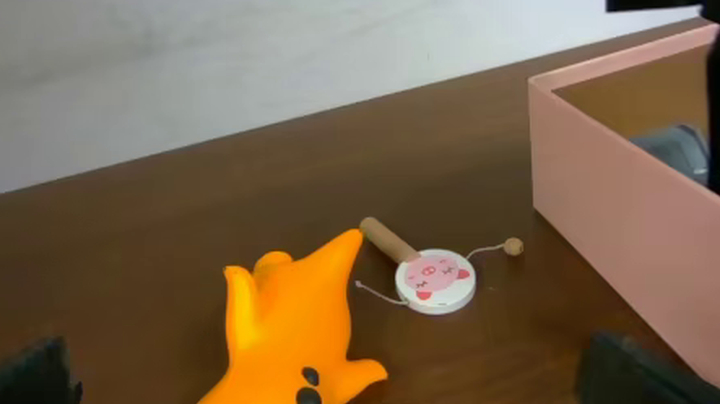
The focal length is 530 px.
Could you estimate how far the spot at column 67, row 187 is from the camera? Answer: Approx. 59.9 cm.
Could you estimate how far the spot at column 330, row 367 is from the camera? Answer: Approx. 26.0 cm.
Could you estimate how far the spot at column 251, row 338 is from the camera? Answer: Approx. 25.4 cm.
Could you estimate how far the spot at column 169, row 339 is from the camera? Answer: Approx. 35.4 cm.
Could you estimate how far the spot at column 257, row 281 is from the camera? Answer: Approx. 29.3 cm.
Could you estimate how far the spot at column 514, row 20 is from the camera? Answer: Approx. 60.0 cm.
